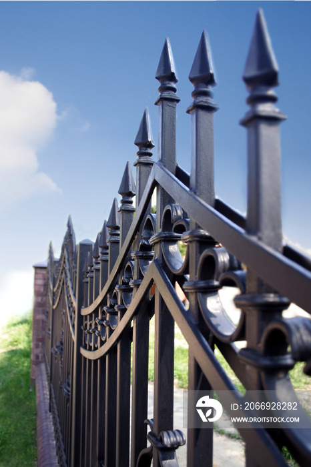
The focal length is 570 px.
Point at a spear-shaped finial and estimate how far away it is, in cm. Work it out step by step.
Pixel: (260, 57)
Opposite edges: (259, 9), (261, 85)
Apparent size = sqrt((261 - 259)**2 + (85 - 9)**2) = 76 px
True size ~ 8.0 cm
Depth = focal length * true size / apparent size = 570 * 8.0 / 76 = 60.0 cm
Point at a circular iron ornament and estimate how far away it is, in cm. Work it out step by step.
Pixel: (209, 295)
Opposite edges: (214, 247), (226, 342)
Apparent size = sqrt((226 - 214)**2 + (342 - 247)**2) = 96 px
True size ~ 11.8 cm
Depth = focal length * true size / apparent size = 570 * 11.8 / 96 = 70.1 cm
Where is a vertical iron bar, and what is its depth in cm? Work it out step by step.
Pixel: (262, 193)
Opposite edges: (255, 463), (262, 16)
Apparent size = sqrt((262 - 255)**2 + (463 - 16)**2) = 447 px
True size ~ 46.9 cm
Depth = focal length * true size / apparent size = 570 * 46.9 / 447 = 59.8 cm
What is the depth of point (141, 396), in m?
0.974
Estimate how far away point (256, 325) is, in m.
0.612
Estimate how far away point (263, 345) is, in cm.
60.5
